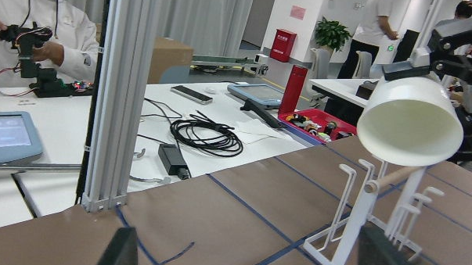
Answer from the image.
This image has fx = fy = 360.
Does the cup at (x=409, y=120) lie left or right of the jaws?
right
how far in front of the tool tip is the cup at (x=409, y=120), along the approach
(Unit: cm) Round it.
22
